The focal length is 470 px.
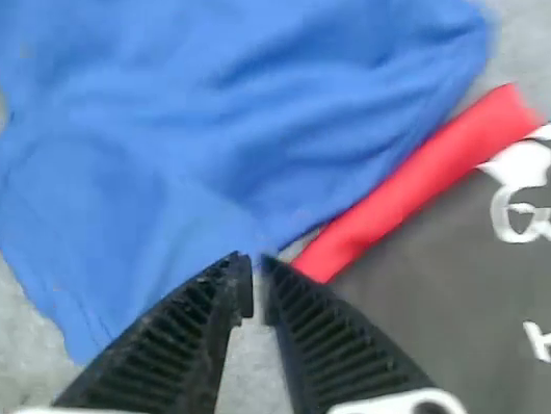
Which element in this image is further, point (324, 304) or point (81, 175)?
point (81, 175)

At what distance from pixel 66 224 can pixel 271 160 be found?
0.10 m

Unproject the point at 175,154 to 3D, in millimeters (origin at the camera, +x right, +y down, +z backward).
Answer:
(-44, -23, -205)

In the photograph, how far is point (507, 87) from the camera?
0.705 feet

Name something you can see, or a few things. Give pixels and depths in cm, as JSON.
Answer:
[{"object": "red shirt", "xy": [421, 182], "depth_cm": 21.7}]

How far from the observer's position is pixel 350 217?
21.9 cm

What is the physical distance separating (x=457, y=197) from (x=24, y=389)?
0.736 ft

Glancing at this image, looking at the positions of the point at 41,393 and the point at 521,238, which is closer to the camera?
the point at 521,238

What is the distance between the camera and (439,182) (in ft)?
0.71

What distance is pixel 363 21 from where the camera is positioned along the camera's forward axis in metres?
0.21

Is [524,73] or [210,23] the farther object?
[524,73]

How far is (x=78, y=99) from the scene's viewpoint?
195 millimetres

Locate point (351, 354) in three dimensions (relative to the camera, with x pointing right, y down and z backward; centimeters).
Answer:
(1.5, 2.9, -9.4)

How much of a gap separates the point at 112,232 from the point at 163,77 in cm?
7.2

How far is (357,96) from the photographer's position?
0.22 meters

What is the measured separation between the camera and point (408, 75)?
0.22 meters

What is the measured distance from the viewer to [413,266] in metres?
0.20

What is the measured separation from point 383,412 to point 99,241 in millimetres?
168
